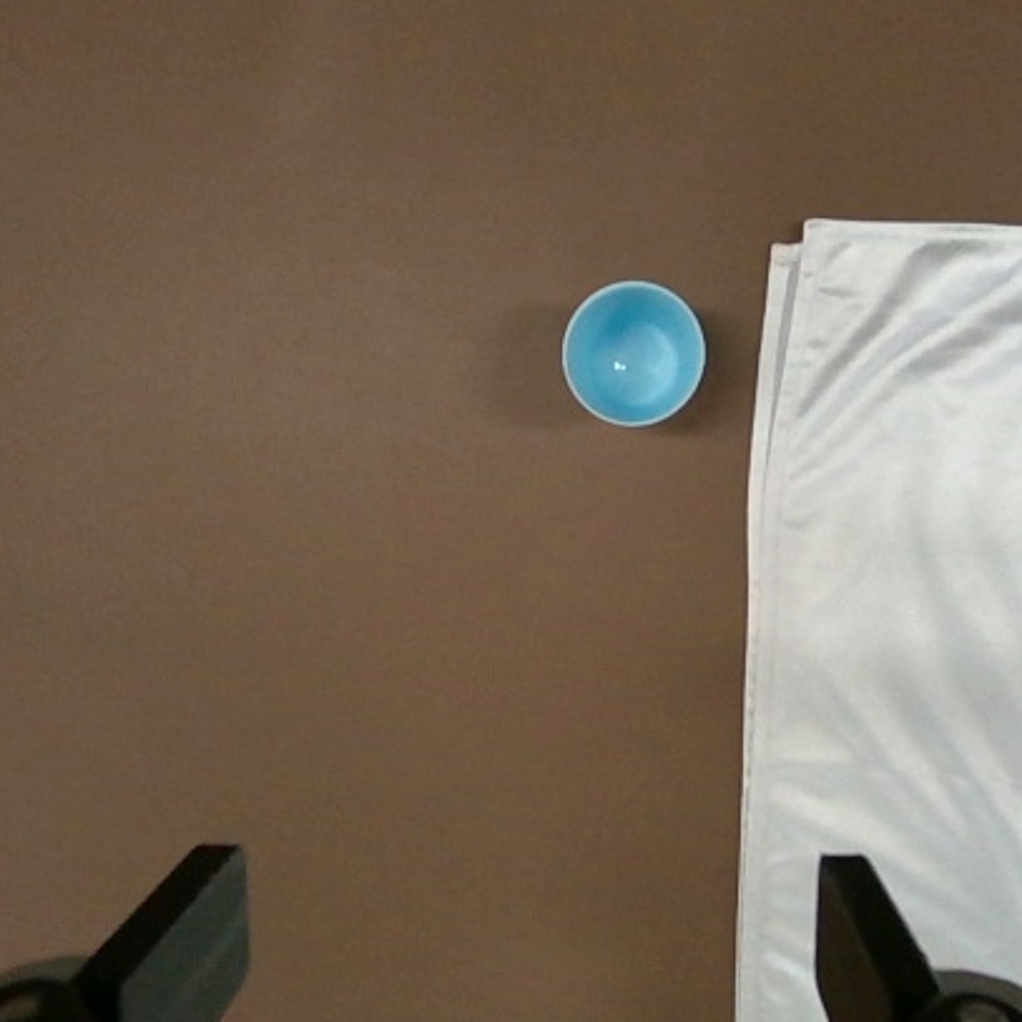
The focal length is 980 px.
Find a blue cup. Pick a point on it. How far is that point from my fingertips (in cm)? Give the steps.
Where the fingertips would meet: pixel (534, 898), depth ≈ 16.4 cm
Blue cup: pixel (634, 342), depth ≈ 59.6 cm
Forward = object depth - fingertip depth = 59.6 - 16.4 = 43.2 cm
Right of the fingertips ≈ 3.4 cm
Down from the fingertips ≈ -17.7 cm
Straight-line distance = √(forward² + right² + down²) = √(43.2² + 3.4² + (-17.7)²) = 46.8 cm
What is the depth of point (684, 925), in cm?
63.7
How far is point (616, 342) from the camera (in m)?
0.595
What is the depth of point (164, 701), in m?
0.641
